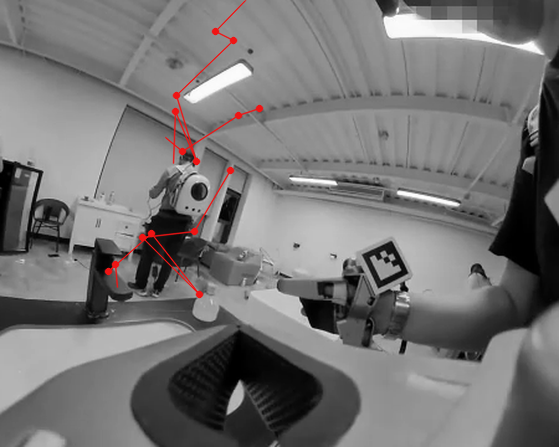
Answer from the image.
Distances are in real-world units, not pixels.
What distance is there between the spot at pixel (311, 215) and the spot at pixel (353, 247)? That's roughly 1.35 metres.
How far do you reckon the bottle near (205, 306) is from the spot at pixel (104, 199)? Somewhere around 3.00 metres.
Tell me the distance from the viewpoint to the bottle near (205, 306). The bottle near (205, 306) sits about 0.47 metres away.
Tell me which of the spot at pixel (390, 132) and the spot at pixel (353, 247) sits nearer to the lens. Should be the spot at pixel (390, 132).
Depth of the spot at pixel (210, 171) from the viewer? The spot at pixel (210, 171) sits about 3.98 metres away.
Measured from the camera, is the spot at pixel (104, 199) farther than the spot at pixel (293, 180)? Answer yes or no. no
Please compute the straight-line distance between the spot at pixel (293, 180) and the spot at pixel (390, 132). 2.52 metres or so.
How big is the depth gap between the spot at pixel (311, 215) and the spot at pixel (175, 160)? It's 1.86 metres farther away.
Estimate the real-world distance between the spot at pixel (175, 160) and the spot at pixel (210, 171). My estimate is 0.88 metres.
